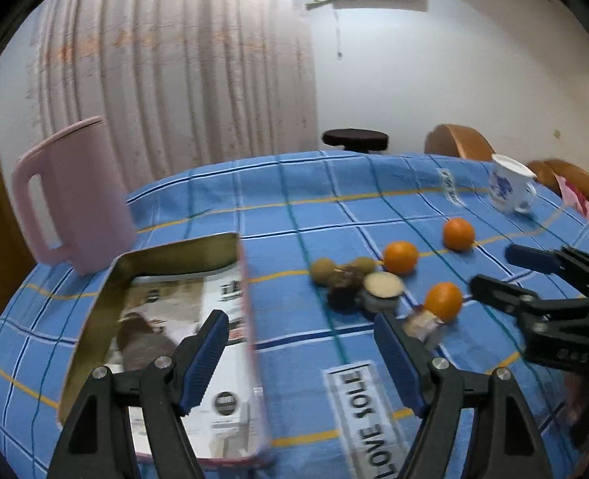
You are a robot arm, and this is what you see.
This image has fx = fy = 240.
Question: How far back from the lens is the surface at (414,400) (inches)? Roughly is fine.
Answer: around 2 in

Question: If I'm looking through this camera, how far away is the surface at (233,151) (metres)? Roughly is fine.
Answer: around 1.32 m

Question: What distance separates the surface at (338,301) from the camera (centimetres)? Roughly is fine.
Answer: around 19 cm

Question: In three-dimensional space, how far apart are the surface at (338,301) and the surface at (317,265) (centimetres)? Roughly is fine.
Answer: around 5 cm

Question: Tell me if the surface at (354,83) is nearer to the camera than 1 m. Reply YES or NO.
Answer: NO

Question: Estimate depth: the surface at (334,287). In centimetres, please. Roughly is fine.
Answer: around 19 cm

